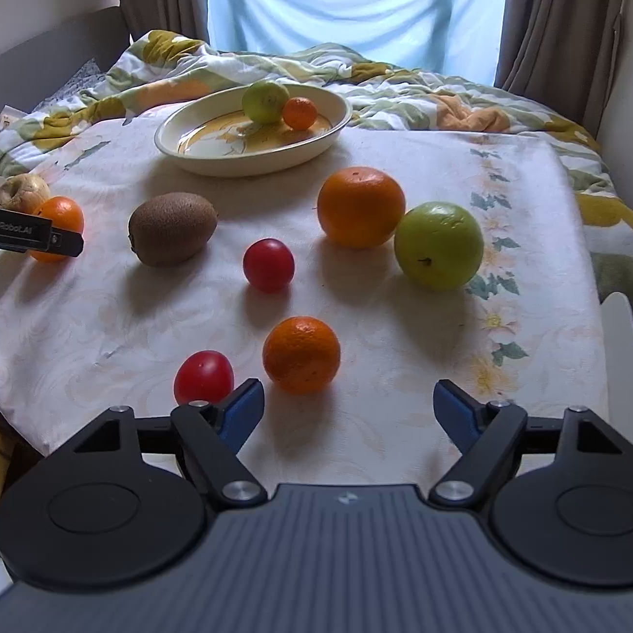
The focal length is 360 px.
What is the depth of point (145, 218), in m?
0.20
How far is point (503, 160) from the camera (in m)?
0.33
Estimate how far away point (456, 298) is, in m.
0.21
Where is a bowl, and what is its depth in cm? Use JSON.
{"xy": [213, 163], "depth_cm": 25.9}
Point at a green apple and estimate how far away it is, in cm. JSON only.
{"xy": [439, 245], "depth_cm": 19.3}
